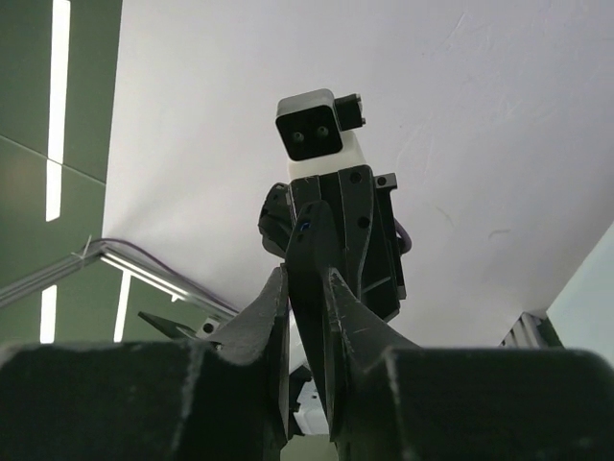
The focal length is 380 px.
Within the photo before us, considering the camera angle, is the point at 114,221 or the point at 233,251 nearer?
the point at 233,251

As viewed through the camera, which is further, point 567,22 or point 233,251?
point 233,251

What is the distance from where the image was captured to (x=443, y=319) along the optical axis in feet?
2.44

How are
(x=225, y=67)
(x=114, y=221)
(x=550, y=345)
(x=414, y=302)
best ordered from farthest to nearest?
(x=114, y=221) > (x=414, y=302) > (x=225, y=67) > (x=550, y=345)

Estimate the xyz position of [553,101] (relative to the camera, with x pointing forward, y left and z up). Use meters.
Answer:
(0.561, -0.366, 0.199)

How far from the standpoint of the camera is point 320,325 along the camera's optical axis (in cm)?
13.9

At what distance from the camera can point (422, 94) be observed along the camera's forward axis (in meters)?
0.61

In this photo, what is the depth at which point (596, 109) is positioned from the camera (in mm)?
548

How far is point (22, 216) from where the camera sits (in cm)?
127.6

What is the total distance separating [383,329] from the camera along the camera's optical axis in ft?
0.28

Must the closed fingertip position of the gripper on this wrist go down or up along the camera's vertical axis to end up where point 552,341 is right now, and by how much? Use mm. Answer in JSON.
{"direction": "down", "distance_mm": 155}

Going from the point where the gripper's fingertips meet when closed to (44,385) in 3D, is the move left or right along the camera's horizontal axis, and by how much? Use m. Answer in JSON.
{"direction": "left", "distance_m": 0.022}

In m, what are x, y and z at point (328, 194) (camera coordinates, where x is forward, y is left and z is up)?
(0.252, -0.012, 0.026)

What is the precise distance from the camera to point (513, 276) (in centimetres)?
67.1

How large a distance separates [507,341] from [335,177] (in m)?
0.63

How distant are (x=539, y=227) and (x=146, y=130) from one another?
773mm

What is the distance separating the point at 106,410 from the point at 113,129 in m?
0.91

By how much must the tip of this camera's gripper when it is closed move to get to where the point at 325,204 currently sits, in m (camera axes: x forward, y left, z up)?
(0.037, -0.008, 0.031)

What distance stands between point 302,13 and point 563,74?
412 millimetres

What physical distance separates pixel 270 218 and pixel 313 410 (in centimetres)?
29.2

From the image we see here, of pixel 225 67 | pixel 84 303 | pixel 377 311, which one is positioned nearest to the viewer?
pixel 377 311

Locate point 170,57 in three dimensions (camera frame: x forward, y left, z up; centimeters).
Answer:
(70.4, 26.7, 33.2)

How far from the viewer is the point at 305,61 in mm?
640

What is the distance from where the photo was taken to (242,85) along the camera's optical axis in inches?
26.94

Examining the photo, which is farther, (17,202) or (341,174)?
(17,202)

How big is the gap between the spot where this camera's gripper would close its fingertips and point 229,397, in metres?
0.10

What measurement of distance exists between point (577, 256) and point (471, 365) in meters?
0.73
